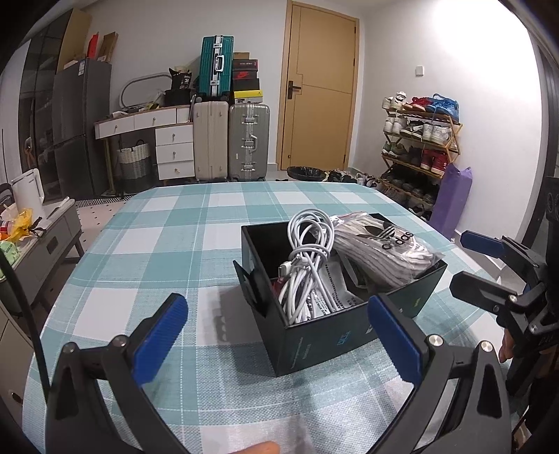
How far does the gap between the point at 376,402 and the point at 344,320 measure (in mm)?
89

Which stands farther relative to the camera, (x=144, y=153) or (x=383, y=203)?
(x=144, y=153)

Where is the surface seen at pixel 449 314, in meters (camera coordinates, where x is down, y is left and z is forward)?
(0.104, -0.217, 0.194)

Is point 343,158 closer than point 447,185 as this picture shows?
No

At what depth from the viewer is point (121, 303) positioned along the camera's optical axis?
0.181 metres

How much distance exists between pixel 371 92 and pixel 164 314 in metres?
2.690

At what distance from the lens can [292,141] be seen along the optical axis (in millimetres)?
2267

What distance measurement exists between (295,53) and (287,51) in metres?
0.092

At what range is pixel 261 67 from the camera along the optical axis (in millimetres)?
1741

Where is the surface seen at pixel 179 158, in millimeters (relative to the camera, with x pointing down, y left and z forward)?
(-641, 853, 1639)

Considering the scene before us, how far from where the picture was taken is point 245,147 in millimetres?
1713

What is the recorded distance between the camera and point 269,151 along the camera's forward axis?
2270 millimetres

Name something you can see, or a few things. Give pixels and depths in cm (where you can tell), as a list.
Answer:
- coiled white cable [307,258]
- table [147,244]: 28.1 cm

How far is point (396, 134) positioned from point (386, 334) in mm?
1774

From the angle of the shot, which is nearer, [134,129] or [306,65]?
[134,129]

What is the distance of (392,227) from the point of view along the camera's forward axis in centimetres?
18.5

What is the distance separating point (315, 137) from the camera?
90.29 inches

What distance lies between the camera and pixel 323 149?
7.864 ft
